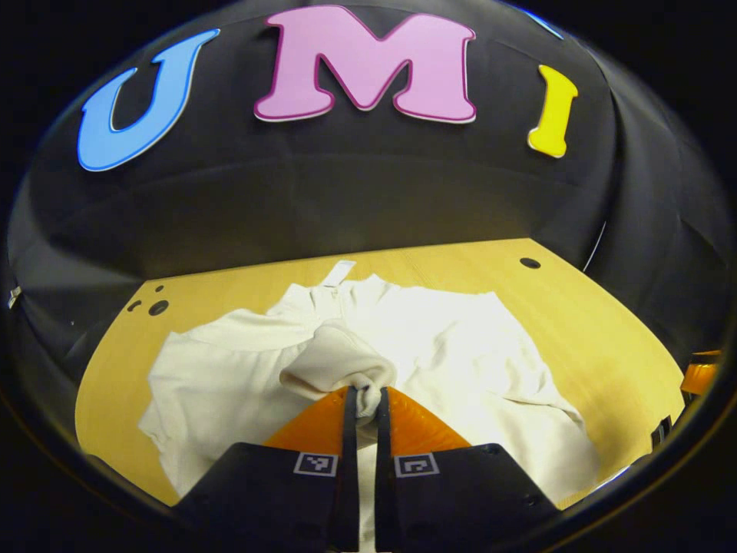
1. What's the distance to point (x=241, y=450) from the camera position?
5.7 centimeters
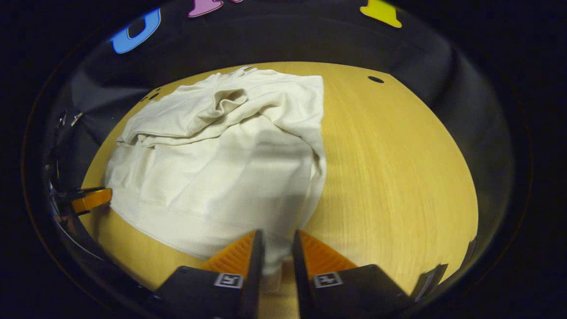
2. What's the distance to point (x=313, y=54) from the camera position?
44.9 centimeters
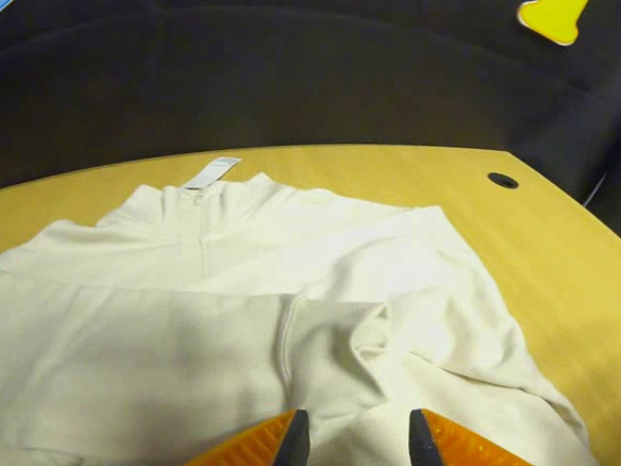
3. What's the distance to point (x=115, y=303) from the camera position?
25.1 centimeters
